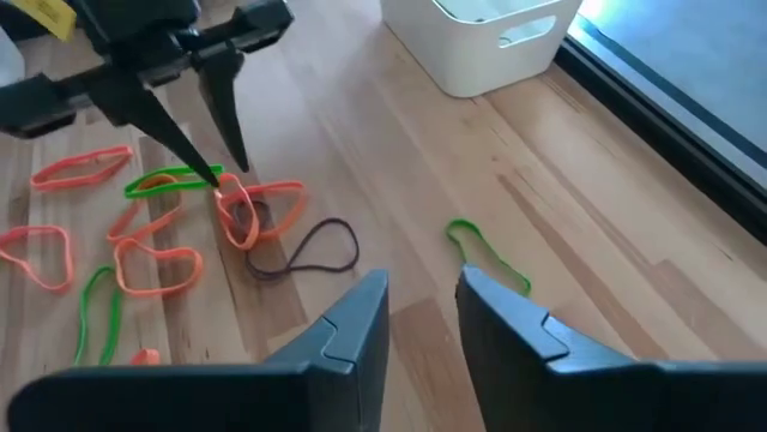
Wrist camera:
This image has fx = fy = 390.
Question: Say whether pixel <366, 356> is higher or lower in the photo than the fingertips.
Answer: lower

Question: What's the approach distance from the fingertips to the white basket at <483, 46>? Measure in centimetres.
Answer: 25.4

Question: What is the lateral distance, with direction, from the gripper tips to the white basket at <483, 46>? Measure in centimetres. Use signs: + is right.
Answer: 6.6

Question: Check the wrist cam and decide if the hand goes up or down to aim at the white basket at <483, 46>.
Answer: up

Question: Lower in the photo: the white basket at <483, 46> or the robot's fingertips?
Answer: the robot's fingertips

